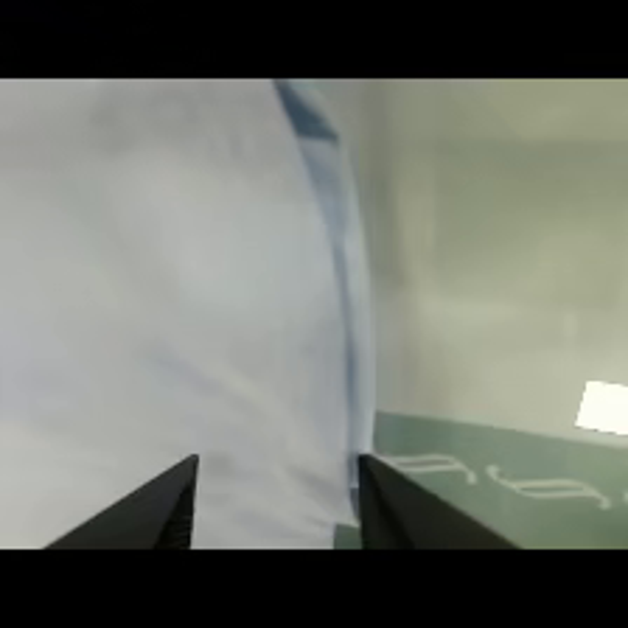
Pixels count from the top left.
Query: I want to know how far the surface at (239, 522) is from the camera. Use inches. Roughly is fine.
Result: Approximately 11 inches.
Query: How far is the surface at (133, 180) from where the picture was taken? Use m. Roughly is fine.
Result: Somewhere near 0.19 meters.
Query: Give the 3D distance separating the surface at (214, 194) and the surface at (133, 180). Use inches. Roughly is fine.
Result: About 1 inch apart.
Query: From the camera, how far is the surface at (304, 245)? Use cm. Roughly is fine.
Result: Estimated at 18 centimeters.
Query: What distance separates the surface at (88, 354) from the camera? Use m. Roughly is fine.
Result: Maybe 0.24 meters.
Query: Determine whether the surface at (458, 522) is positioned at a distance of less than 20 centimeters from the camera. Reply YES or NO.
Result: YES
